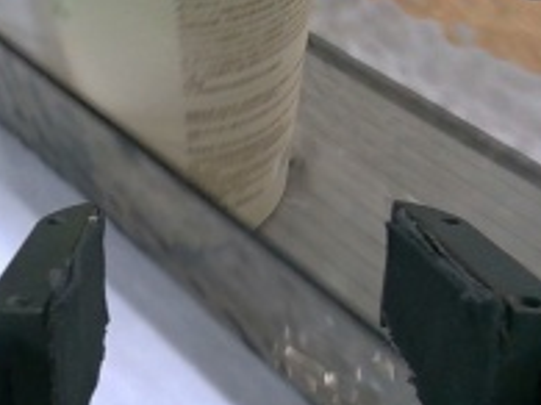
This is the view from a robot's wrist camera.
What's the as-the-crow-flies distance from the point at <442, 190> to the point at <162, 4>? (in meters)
Looks like 0.162 meters.
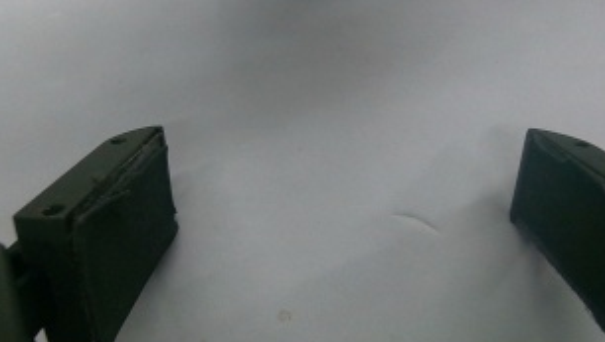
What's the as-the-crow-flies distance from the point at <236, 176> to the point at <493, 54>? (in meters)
Looks like 0.081 meters.
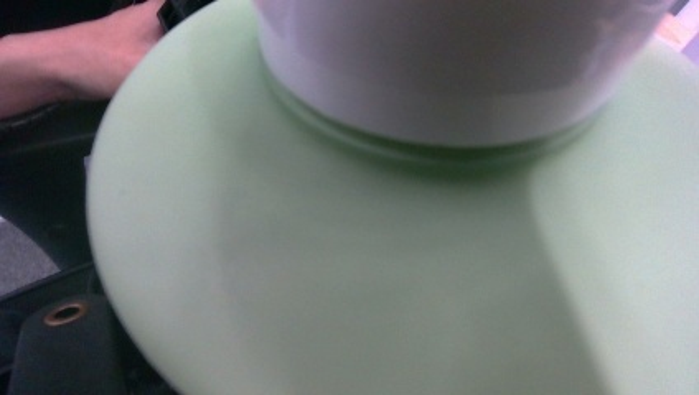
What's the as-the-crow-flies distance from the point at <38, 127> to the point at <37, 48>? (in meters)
Looks like 0.067 meters.
